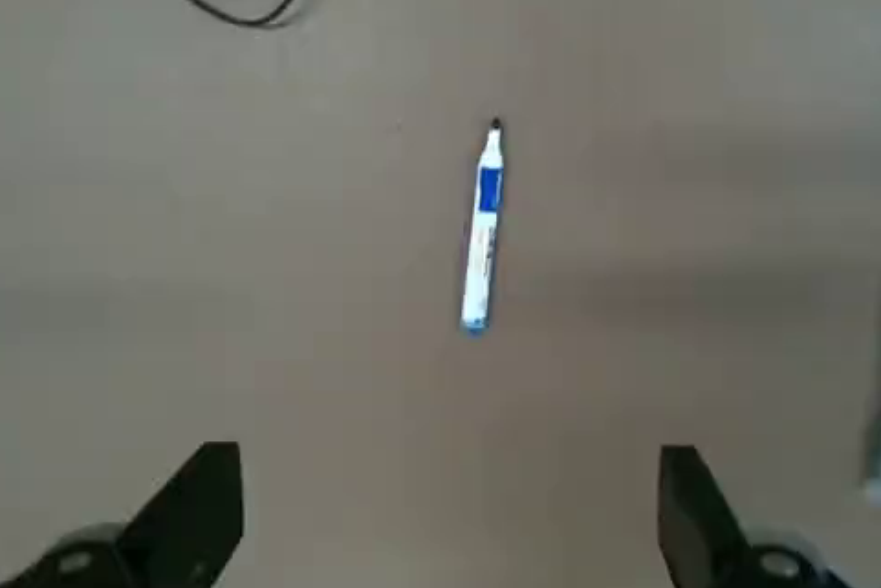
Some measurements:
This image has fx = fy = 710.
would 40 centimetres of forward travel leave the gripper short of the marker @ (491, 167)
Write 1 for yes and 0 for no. 0
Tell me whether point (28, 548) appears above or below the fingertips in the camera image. below
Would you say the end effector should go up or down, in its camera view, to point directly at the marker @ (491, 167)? up
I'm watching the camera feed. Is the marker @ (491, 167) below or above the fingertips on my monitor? above
